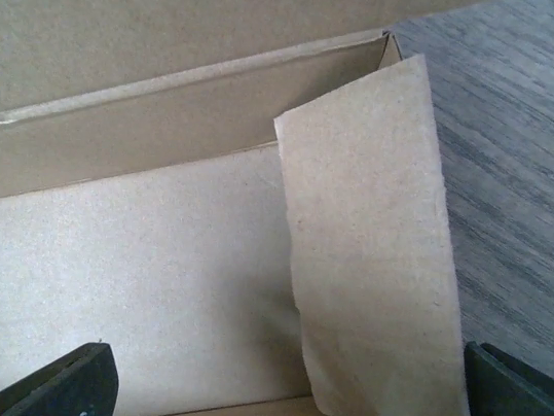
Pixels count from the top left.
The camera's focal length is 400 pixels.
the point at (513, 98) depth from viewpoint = 13.9cm.
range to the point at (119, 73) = 8.7cm.
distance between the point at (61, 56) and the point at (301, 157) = 6.1cm.
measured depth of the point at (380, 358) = 9.4cm.
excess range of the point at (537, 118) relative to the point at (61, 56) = 5.9cm.
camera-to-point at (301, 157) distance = 11.1cm.
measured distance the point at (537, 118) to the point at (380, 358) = 10.3cm.
